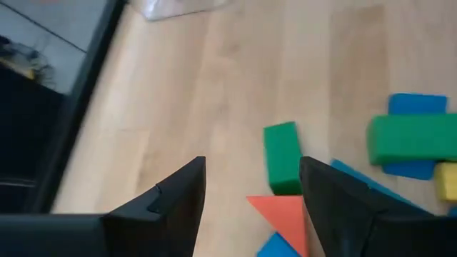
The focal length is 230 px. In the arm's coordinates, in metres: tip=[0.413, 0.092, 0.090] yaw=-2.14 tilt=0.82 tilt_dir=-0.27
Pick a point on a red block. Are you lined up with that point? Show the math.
Red block: at (281, 210)
Going straight down, the gripper lands at: (273, 193)
Offset right in the picture ≈ 0.005 m
Offset up in the picture ≈ -0.011 m
Picture right, in the arm's axes = (cos(yaw), sin(yaw)) = (cos(-2.14), sin(-2.14)) = (-0.539, -0.842)
Picture up, in the arm's axes = (-sin(yaw), cos(yaw)) = (0.842, -0.539)
Move = offset right × picture right + offset up × picture up = 0.005 × (-0.539, -0.842) + (-0.011) × (0.842, -0.539) = (-0.012, 0.002) m
New position = tip + move = (0.413, 0.092) + (-0.012, 0.002) = (0.401, 0.094) m
Length of the move = √((-0.012)² + 0.002²) = 0.012 m
Lined up (within 0.02 m)? 0.012 < 0.02, so yes
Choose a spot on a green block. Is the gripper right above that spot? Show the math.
Green block: at (280, 157)
Going straight down, the gripper lands at: (273, 193)
Offset right in the picture ≈ 0.007 m
Offset up in the picture ≈ 0.030 m
Picture right, in the arm's axes = (cos(yaw), sin(yaw)) = (cos(-2.14), sin(-2.14)) = (-0.539, -0.842)
Picture up, in the arm's axes = (-sin(yaw), cos(yaw)) = (0.842, -0.539)
Move = offset right × picture right + offset up × picture up = 0.007 × (-0.539, -0.842) + 0.030 × (0.842, -0.539) = (0.021, -0.022) m
New position = tip + move = (0.413, 0.092) + (0.021, -0.022) = (0.434, 0.070) m
Length of the move = √(0.021² + (-0.022)²) = 0.030 m
Lined up (within 0.02 m)? 0.030 ≥ 0.02, so no
